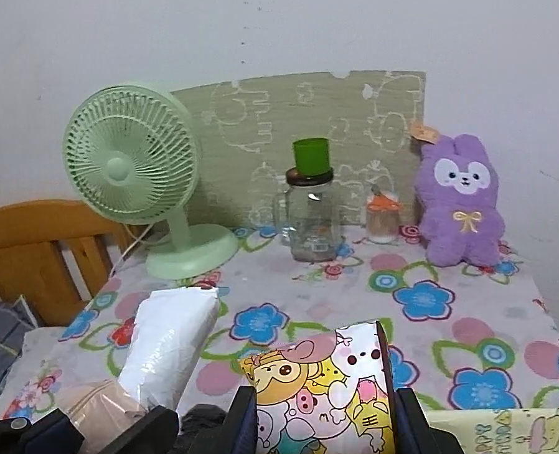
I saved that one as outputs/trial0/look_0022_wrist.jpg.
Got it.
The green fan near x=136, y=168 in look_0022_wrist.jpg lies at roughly 49.3 centimetres from the camera.
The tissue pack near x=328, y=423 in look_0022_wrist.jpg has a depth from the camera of 9.6 centimetres.
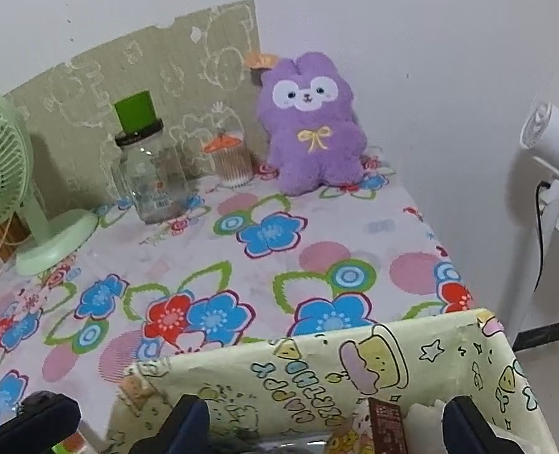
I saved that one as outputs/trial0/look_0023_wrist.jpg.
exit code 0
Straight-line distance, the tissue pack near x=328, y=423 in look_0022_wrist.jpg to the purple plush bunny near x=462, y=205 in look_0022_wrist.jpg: 50.7 centimetres.
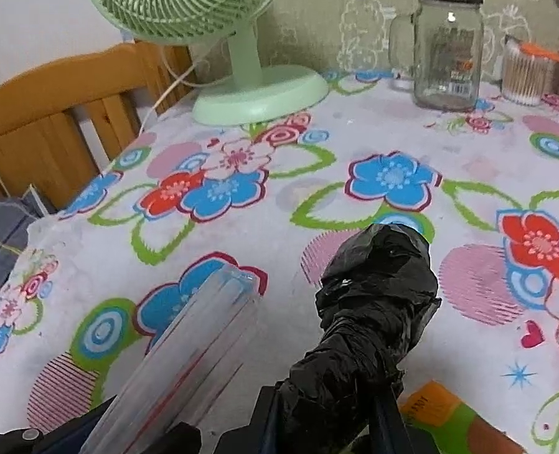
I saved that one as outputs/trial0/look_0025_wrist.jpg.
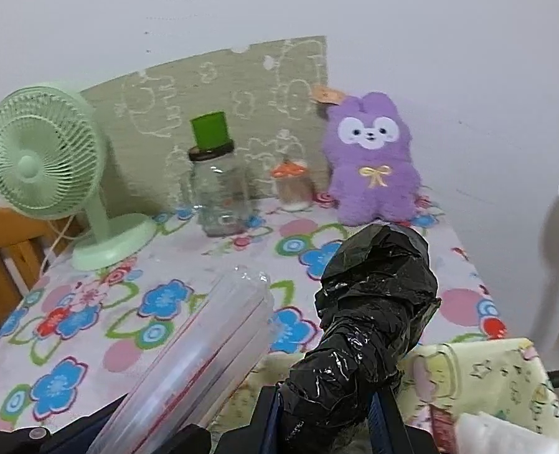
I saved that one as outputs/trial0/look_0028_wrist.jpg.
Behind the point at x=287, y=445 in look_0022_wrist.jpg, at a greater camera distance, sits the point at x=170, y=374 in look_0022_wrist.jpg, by 4.1 centimetres.
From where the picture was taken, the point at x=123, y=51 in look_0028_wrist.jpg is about 60.8 centimetres away.
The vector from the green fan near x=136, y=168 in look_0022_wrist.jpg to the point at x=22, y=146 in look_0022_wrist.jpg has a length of 54.1 centimetres.
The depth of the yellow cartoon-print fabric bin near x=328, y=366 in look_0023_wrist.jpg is 17.9 centimetres.
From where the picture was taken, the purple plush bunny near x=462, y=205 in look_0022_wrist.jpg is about 52.4 centimetres away.
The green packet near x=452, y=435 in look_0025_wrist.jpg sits 11.6 centimetres from the camera.
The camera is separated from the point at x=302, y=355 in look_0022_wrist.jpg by 11.3 centimetres.
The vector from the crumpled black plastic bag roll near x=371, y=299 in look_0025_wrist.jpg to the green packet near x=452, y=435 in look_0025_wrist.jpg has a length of 6.4 centimetres.
